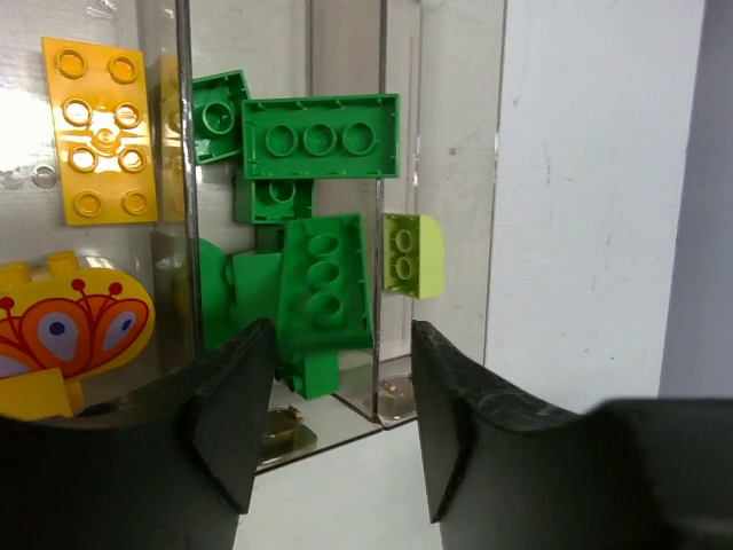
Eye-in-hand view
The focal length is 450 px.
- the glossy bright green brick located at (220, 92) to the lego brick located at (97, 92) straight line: 5 centimeters
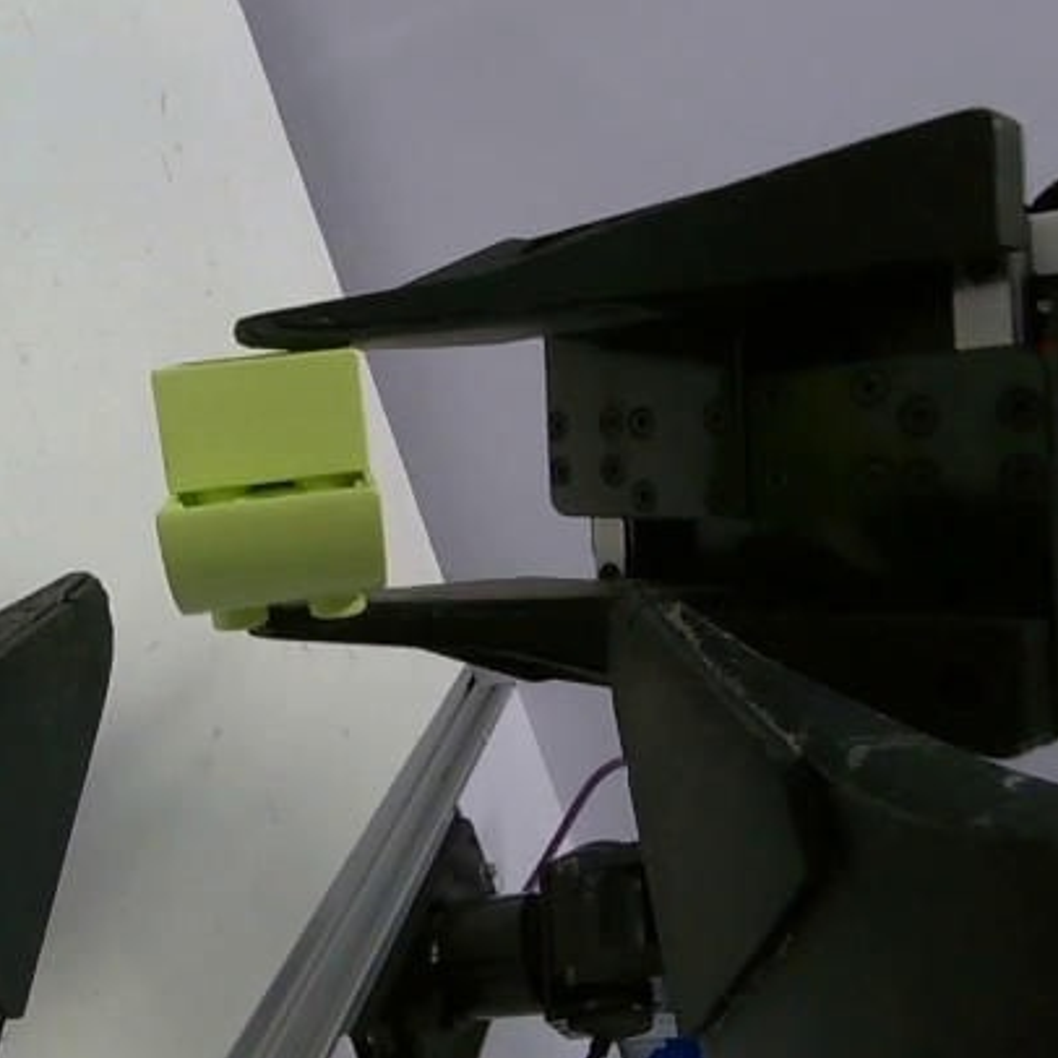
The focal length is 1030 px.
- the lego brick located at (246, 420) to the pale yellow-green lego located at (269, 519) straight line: 2 centimeters
